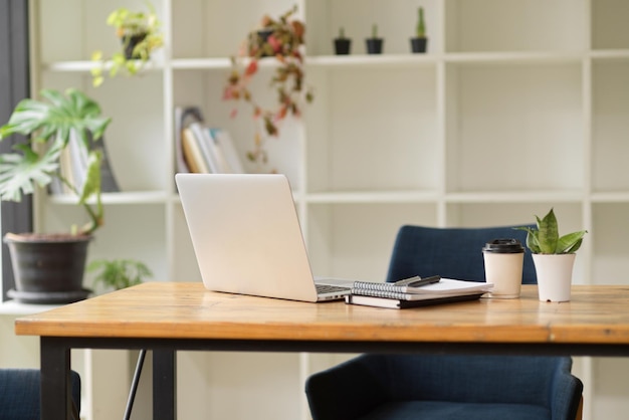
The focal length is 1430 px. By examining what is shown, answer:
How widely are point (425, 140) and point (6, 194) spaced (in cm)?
171

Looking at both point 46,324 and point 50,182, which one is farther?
point 50,182

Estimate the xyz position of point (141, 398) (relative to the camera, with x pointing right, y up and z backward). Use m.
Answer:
(-0.42, -0.46, -3.47)

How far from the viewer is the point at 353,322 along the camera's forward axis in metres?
2.57

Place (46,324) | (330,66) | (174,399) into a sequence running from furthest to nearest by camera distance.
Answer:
(330,66) > (174,399) > (46,324)

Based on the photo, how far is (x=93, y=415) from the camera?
16.8 feet

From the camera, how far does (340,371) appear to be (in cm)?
357

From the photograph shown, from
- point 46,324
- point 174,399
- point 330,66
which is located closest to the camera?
point 46,324

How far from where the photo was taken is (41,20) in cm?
582

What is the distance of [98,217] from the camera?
220 inches

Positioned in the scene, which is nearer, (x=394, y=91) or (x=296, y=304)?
(x=296, y=304)

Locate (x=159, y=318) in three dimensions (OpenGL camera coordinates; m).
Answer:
(-0.29, -0.20, -2.69)

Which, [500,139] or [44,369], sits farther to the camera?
[500,139]

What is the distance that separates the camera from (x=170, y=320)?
265 centimetres

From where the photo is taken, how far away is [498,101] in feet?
18.9

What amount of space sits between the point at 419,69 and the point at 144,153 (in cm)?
125

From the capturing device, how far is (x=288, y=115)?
574cm

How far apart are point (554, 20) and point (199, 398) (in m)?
2.07

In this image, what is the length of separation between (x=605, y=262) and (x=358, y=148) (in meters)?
1.10

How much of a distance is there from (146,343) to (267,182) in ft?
1.53

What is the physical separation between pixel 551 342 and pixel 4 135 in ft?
10.5

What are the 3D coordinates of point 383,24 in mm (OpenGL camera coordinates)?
(280, 755, -5835)

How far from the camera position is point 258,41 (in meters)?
5.45
